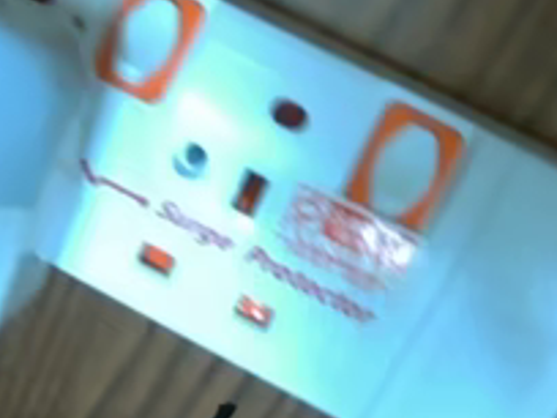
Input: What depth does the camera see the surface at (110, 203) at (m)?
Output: approximately 0.176 m
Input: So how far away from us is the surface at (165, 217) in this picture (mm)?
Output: approximately 176 mm
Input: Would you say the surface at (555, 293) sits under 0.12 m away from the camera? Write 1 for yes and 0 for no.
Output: 0
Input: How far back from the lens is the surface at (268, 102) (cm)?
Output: approximately 16.6 cm
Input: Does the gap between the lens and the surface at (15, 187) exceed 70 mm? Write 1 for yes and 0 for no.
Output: 1
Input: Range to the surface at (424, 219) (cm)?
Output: approximately 16.7 cm
